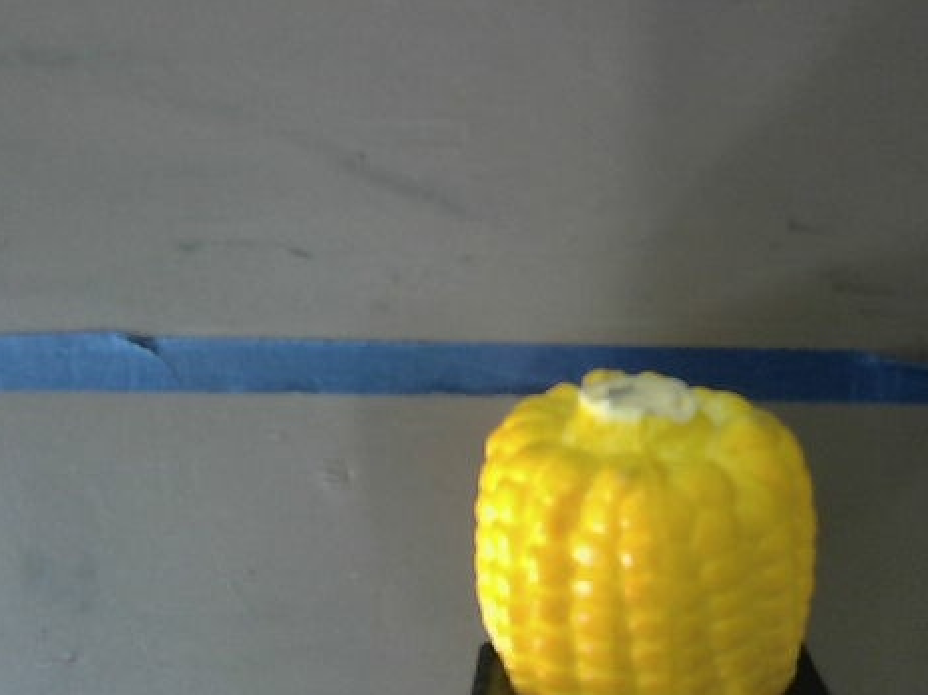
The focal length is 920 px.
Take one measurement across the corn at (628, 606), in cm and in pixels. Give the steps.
Real span ≈ 4.8 cm
Opposite edges: (480, 606), (807, 606)
Span in pixels = 807 − 480 = 327 px
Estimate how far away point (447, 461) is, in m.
0.166
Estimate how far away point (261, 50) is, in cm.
14.4
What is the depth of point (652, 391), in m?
0.139
